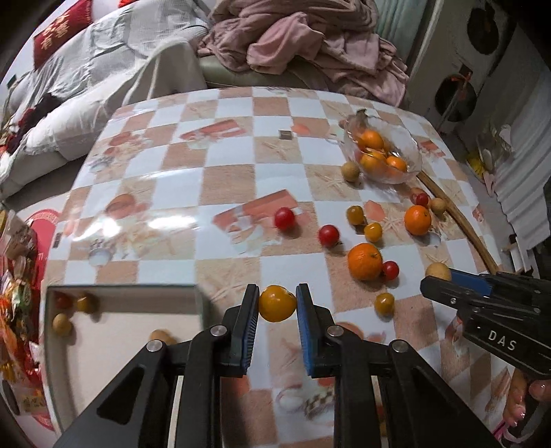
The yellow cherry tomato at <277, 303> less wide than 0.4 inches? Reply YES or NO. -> NO
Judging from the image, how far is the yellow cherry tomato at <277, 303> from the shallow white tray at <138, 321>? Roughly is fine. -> 6 inches
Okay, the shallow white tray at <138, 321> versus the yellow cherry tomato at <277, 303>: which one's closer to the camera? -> The yellow cherry tomato
